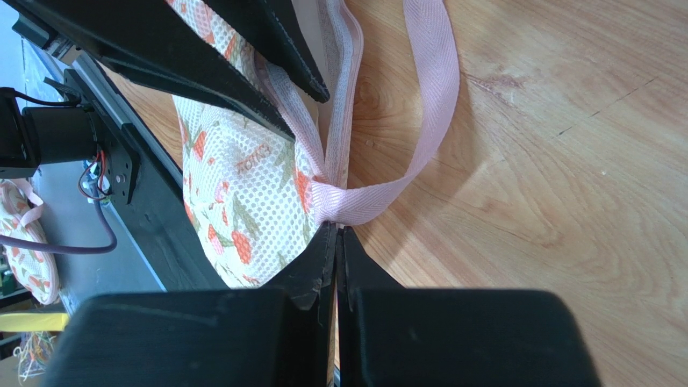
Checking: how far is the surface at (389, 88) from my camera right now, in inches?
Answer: About 6.9 in.
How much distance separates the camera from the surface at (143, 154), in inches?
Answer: 14.3 in.
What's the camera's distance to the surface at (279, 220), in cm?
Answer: About 16.9 cm from the camera.
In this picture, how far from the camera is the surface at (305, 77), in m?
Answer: Close to 0.148 m.
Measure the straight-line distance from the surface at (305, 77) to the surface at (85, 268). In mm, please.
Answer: Best guess: 631 mm.
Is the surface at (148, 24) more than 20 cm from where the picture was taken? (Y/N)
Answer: N
